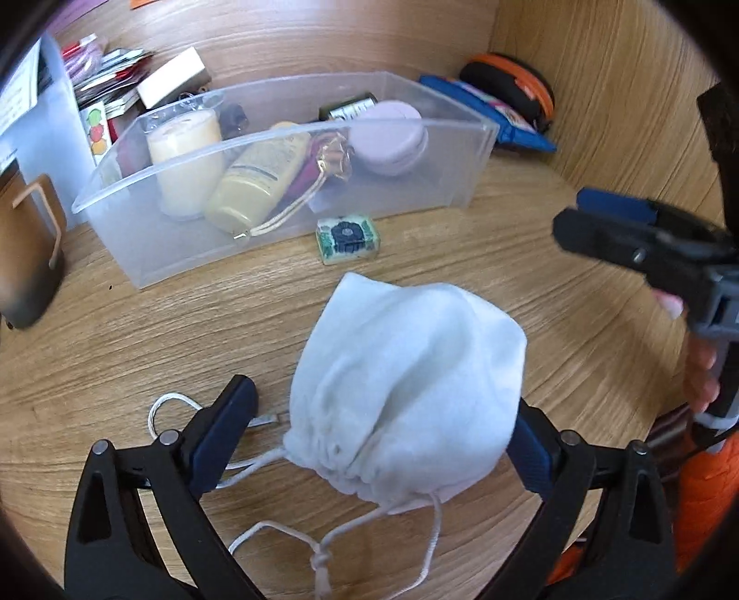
The z-distance from the camera to the spot at pixel (252, 434) is 10.4 cm.
The photo places the spot at pixel (299, 231) at a depth of 16.9 cm.
Between the spot at pixel (327, 411) and the spot at pixel (542, 128), the nearer to the camera turns out to be the spot at pixel (327, 411).
Taking depth into account, the spot at pixel (299, 231) and the spot at pixel (542, 128) are 35.5 cm apart.
Of the spot at pixel (371, 175) and the spot at pixel (348, 503), nearest the camera position is the spot at pixel (348, 503).
The estimated depth of the spot at pixel (354, 352) from the camera is 8.6 cm.
Between the spot at pixel (327, 411) and the spot at pixel (348, 503), the distance is 5.1 cm.
